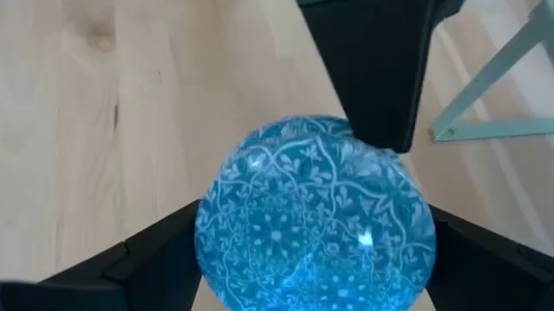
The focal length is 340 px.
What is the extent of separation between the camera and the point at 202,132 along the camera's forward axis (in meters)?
0.277

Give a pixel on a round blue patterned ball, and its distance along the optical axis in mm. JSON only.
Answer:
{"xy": [312, 231], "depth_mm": 84}

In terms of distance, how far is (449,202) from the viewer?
27.6cm

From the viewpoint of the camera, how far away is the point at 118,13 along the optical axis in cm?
31.4

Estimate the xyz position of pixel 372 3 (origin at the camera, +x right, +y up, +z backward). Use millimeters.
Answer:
(22, 35, -77)

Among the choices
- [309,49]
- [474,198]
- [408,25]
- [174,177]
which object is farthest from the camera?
[309,49]

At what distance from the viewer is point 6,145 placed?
0.255 m

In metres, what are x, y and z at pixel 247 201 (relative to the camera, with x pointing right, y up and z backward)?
(-0.007, -0.012, -0.085)

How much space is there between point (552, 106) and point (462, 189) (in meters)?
0.146

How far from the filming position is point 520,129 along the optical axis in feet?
1.018

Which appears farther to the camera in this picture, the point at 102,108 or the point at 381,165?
the point at 102,108

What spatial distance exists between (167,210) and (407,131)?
0.676ft

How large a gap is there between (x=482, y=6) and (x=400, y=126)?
38.4cm

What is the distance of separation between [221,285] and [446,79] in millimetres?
317

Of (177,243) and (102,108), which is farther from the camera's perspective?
(102,108)

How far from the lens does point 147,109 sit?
0.279 meters

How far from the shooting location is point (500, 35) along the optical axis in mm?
357

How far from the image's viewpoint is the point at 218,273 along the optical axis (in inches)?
3.50
